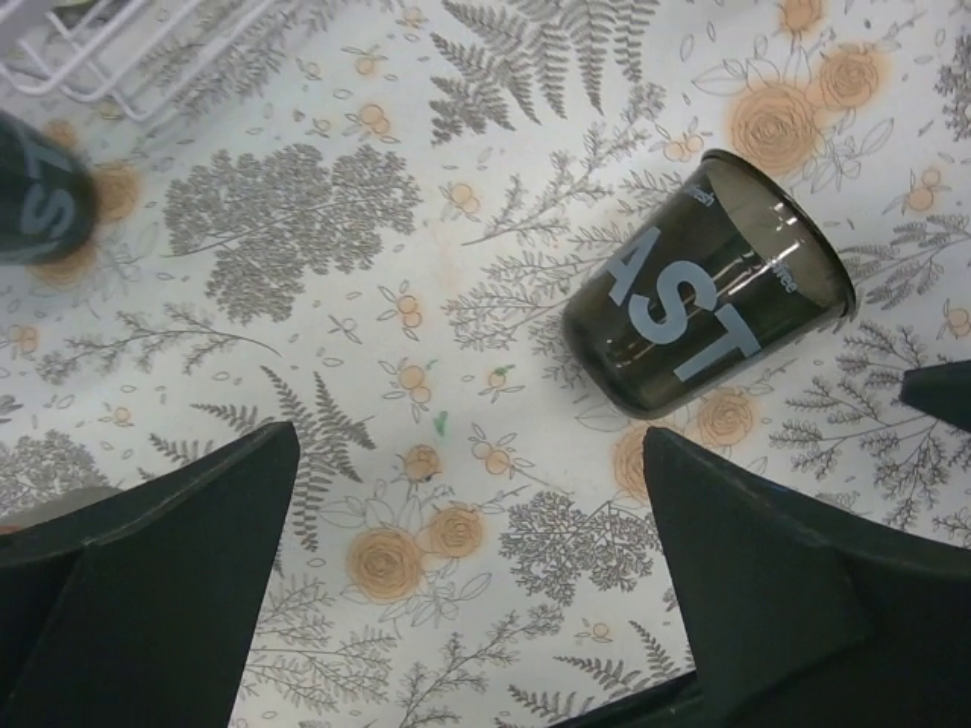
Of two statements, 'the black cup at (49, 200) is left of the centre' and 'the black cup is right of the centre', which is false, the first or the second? the second
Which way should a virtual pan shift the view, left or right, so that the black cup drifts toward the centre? left
